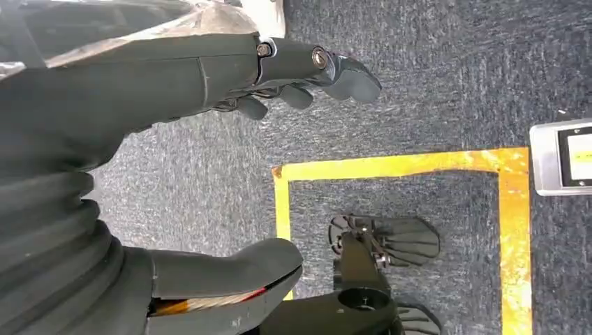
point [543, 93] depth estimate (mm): 493
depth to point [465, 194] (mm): 554
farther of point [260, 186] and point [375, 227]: point [260, 186]
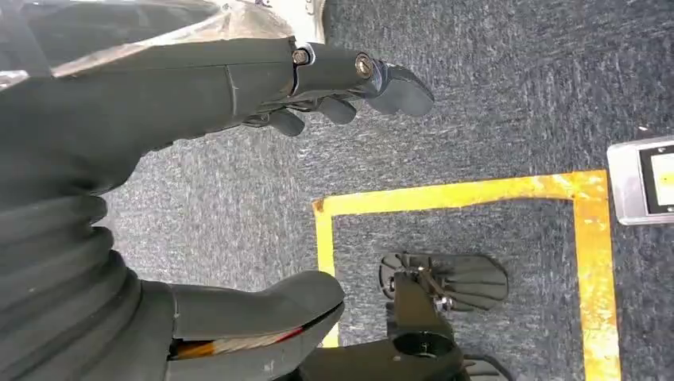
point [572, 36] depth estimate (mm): 524
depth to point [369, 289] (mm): 718
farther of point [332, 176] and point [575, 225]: point [332, 176]
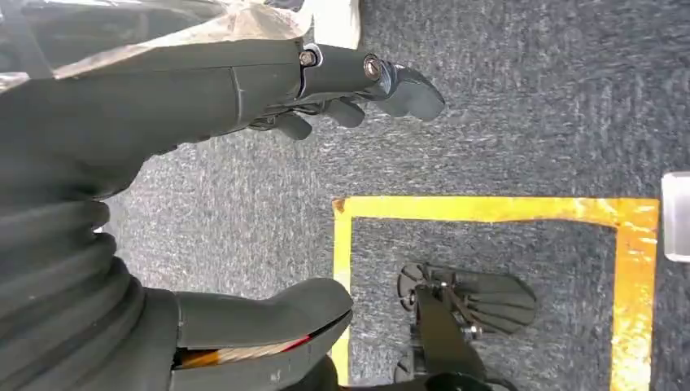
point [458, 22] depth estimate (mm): 617
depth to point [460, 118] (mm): 616
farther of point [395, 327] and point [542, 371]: point [395, 327]
